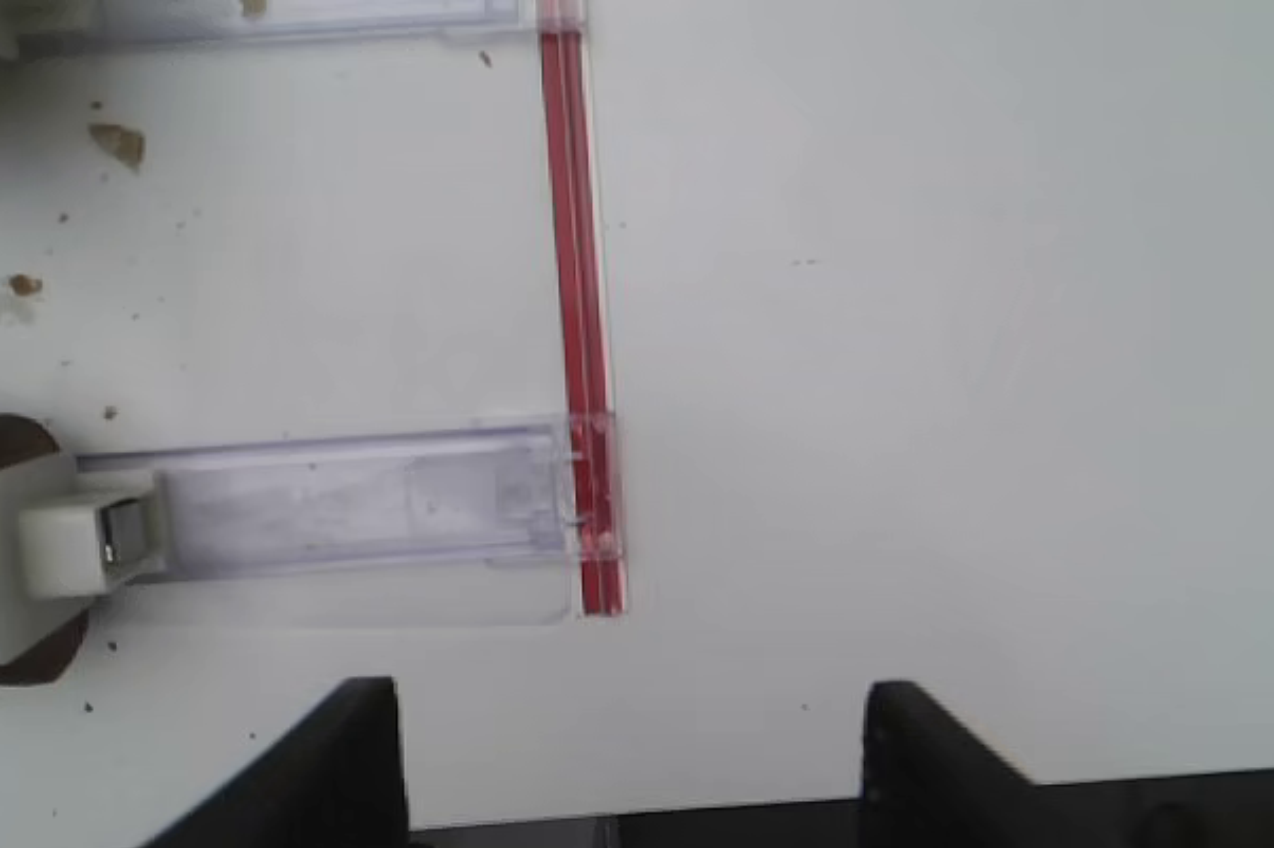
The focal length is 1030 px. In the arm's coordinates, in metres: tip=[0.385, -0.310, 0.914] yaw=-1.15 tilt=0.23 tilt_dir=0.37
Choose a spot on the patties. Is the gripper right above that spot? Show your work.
Patties: pixel (32, 654)
Where the gripper would land: (621, 510)
Offset right in the picture ≈ -0.131 m
Offset up in the picture ≈ -0.024 m
Picture right, in the arm's axes = (cos(yaw), sin(yaw)) = (cos(-1.15), sin(-1.15)) = (0.408, -0.913)
Picture up, in the arm's axes = (-sin(yaw), cos(yaw)) = (0.913, 0.408)
Move = offset right · picture right + offset up · picture up = -0.131 · (0.408, -0.913) + (-0.024) · (0.913, 0.408) = (-0.075, 0.110) m
Goal = tip + move = (0.385, -0.310) + (-0.075, 0.110) = (0.310, -0.200) m
Length of the move = √((-0.075)² + 0.110²) = 0.133 m
Lined up (within 0.02 m)? 0.133 ≥ 0.02, so no
